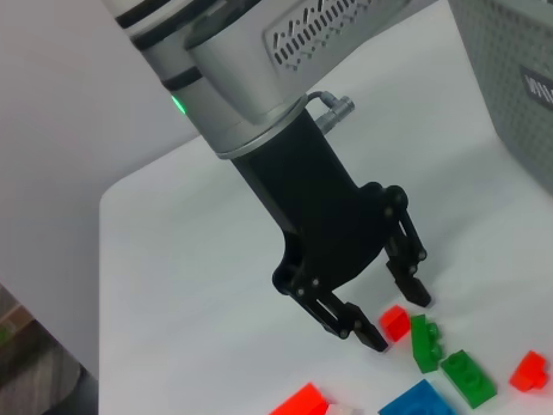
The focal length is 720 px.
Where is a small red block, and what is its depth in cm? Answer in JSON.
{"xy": [393, 322], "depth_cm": 43.2}
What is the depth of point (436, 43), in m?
0.704
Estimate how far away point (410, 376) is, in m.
0.414
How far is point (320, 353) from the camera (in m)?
0.459
